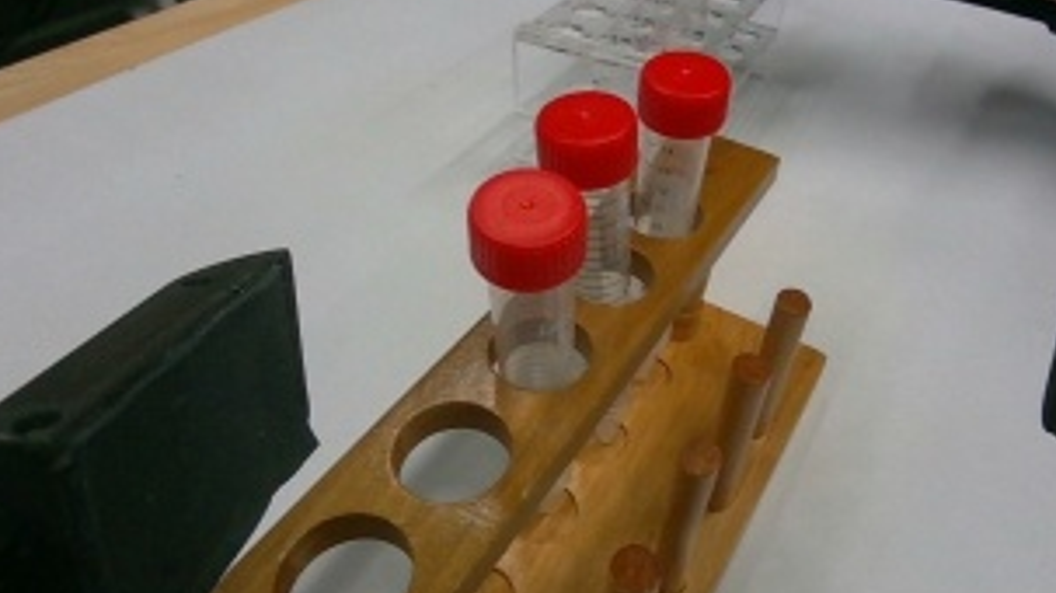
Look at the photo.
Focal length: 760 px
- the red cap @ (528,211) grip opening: 19 mm
